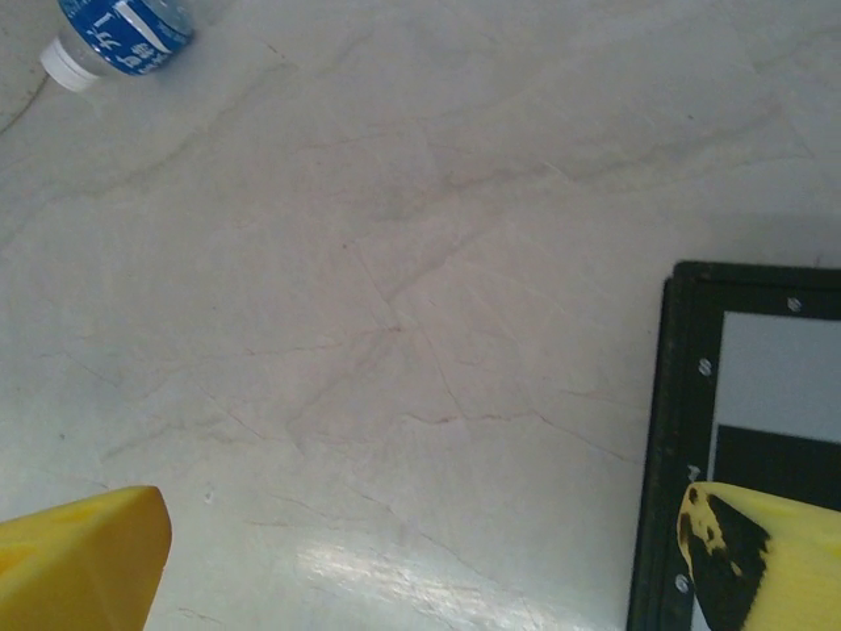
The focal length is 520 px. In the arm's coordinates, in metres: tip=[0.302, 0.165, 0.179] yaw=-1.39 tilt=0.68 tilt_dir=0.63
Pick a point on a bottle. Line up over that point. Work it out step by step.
Bottle: pixel (107, 38)
Where the gripper would land: (536, 435)
Error right in the image ≈ -0.238 m
Error up in the image ≈ 0.237 m
Image right, in the arm's axes = (cos(yaw), sin(yaw)) = (cos(-1.39), sin(-1.39)) = (0.180, -0.984)
Image up, in the arm's axes = (-sin(yaw), cos(yaw)) = (0.984, 0.180)
Move = error right * image right + error up * image up = -0.238 * (0.180, -0.984) + 0.237 * (0.984, 0.180) = (0.190, 0.277) m
Goal = tip + move = (0.302, 0.165) + (0.190, 0.277) = (0.492, 0.442) m
Distance to move = sqrt(0.190^2 + 0.277^2) = 0.336 m
Lined up before the move (within 0.02 m)? 0.336 >= 0.02, so no
